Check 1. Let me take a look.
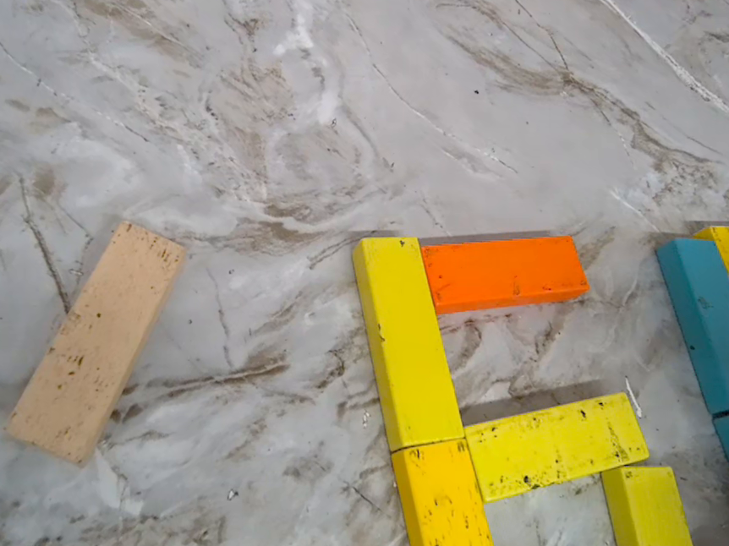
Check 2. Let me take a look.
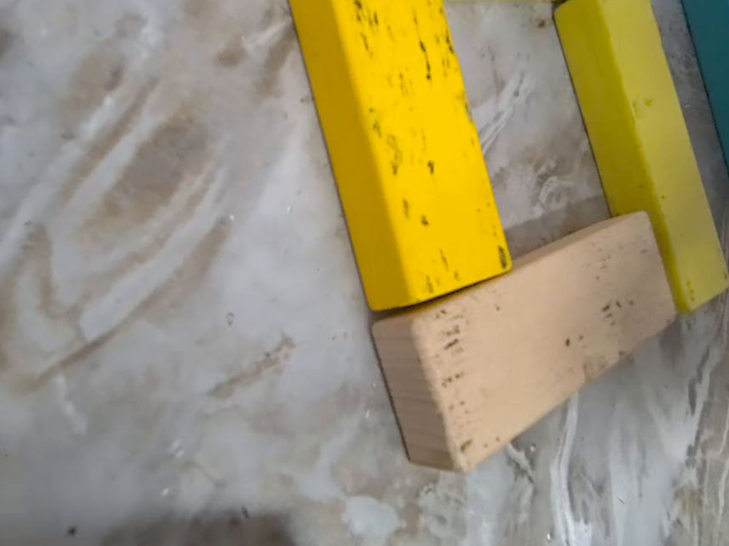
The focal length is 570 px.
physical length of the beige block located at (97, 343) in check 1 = 87 millimeters
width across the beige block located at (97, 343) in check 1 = 30 millimeters
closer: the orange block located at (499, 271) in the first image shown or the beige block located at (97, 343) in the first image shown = The beige block
